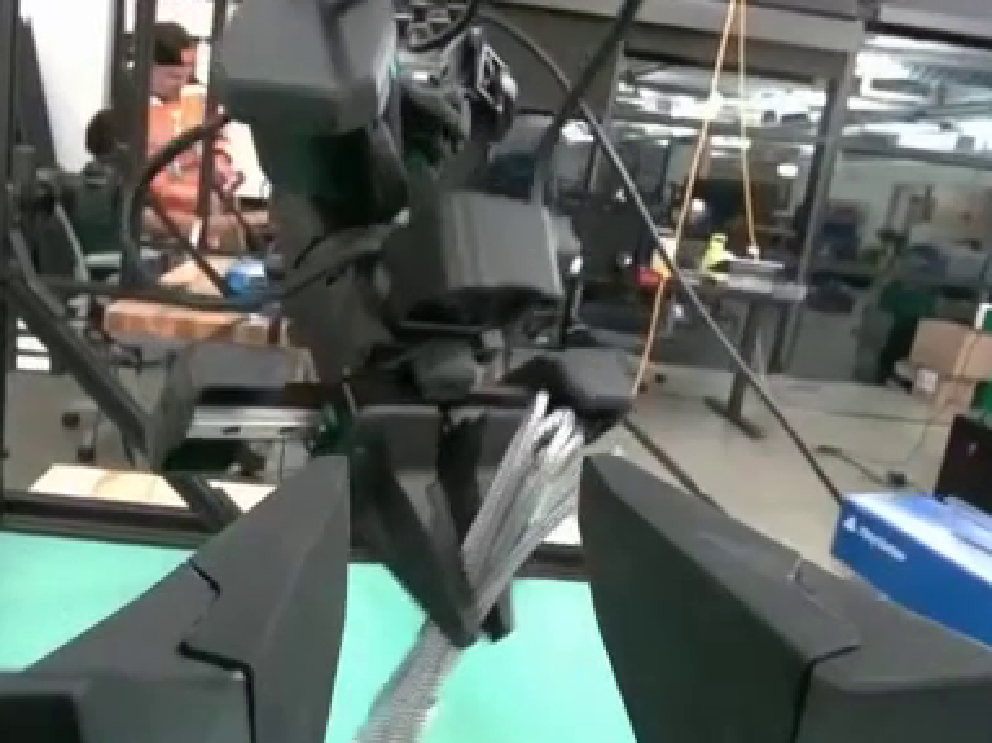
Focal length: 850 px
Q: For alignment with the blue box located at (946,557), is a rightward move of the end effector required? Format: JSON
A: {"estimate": true}
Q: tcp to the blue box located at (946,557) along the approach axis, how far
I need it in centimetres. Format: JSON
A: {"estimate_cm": 27.7}
